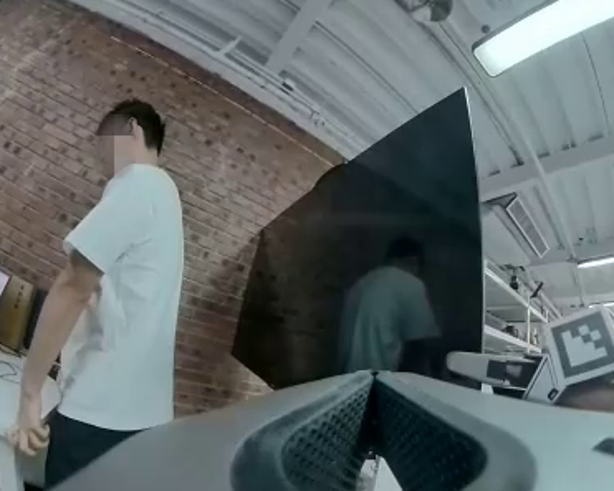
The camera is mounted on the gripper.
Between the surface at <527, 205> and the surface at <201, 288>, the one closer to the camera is the surface at <201, 288>.
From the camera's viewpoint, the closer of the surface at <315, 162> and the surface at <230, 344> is the surface at <230, 344>.
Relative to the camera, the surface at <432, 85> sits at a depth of 1.41 metres.
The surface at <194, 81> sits 1.42 metres from the camera.
